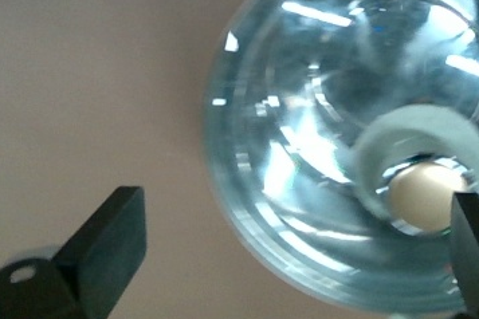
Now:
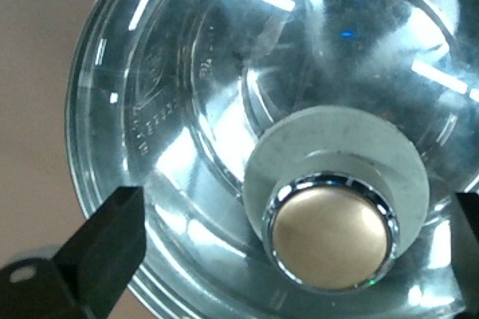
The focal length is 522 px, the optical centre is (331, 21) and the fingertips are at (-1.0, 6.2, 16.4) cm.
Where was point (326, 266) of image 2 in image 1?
[430, 217]
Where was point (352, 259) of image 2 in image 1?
[445, 210]
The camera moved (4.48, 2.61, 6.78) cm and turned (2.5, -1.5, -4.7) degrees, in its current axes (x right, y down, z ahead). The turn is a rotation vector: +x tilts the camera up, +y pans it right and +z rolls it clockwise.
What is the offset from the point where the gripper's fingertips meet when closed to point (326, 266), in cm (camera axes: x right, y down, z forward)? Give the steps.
Match in image 1: (430, 217)
Lens distortion: small
With the camera's turn undone = (430, 217) rotated by (-2.5, 1.5, 4.7) degrees = (428, 253)
Shift in x = 428 - 326 = 102 px
Pixels from centre = 428 - 331 = 97 px
Depth = (focal length · move right - pixels from centre · move ahead) / shift = (522 · 4.48 - 97 · 6.78) / 102 = (2338.56 - 657.66) / 102 = 1680.9 / 102 = 16.5 cm
Right of the camera = (x - centre x) · depth / focal length = (326 - 331) · 16.5 / 522 = -0.2 cm
Down from the camera = (y - centre y) · depth / focal length = (266 - 21) · 16.5 / 522 = 7.7 cm
Offset = (right, down, depth) - fingertips = (-0.2, 7.7, 16.5) - (-1.0, 6.2, 16.4) = (0.8, 1.5, 0.1) cm
Between the fingers? maybe
